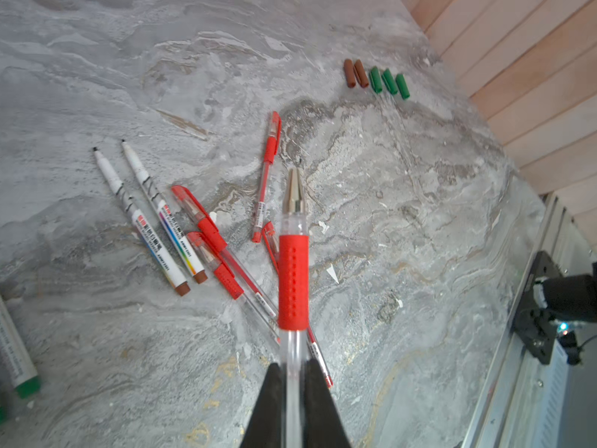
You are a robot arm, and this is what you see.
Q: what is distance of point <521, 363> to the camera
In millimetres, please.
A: approx. 348 mm
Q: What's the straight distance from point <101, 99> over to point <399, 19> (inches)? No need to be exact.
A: approx. 22 in
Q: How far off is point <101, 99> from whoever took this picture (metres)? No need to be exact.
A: approx. 0.22 m
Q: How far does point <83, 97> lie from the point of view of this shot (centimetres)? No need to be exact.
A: approx. 21 cm
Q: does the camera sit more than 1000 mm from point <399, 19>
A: no
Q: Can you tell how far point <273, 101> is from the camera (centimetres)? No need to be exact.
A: approx. 30 cm
